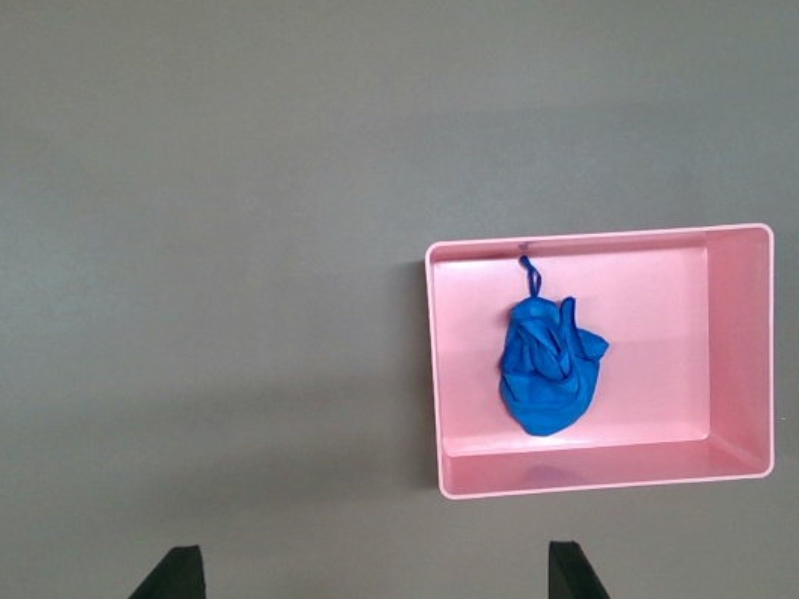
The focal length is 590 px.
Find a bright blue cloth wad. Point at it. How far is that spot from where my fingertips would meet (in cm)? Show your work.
Where the fingertips would meet: at (376, 554), depth ≈ 16.4 cm
Bright blue cloth wad: at (551, 358), depth ≈ 58.5 cm
Forward = object depth - fingertip depth = 58.5 - 16.4 = 42.1 cm
Right of the fingertips ≈ 14.7 cm
Down from the fingertips ≈ -4.3 cm
Straight-line distance = √(forward² + right² + down²) = √(42.1² + 14.7² + (-4.3)²) = 44.8 cm
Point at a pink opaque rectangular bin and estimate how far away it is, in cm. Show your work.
Location: (677, 297)
Edge pixels: (433, 371), (771, 352)
Apparent size = √((771 - 433)² + (371 - 352)²) = 339 px
Real size ≈ 33.1 cm
Depth = focal length · real size / apparent size = 590 · 33.1 / 339 = 57.6 cm
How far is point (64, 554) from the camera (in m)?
0.652
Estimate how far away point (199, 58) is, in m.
0.599
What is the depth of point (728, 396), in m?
0.608
